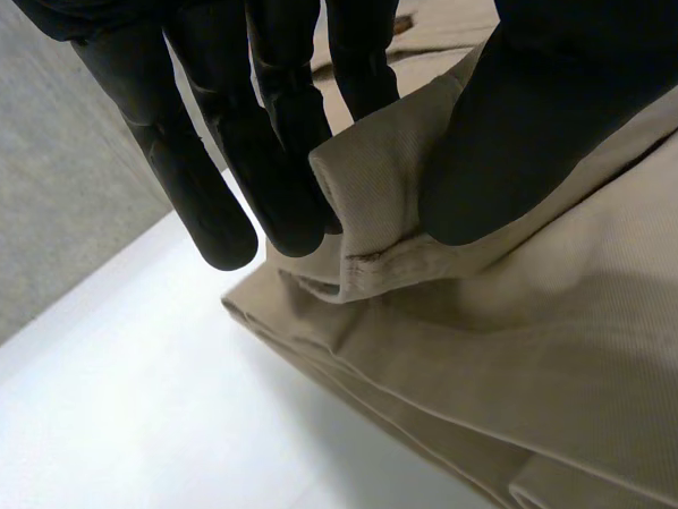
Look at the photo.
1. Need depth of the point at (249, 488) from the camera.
25.4 cm.
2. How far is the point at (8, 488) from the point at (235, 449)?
19.5 cm.
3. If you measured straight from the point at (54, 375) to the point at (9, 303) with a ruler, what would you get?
19.6 cm.
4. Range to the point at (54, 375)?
42.4 cm.
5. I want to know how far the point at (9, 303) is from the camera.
55.3 cm.
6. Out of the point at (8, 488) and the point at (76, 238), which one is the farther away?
The point at (76, 238).
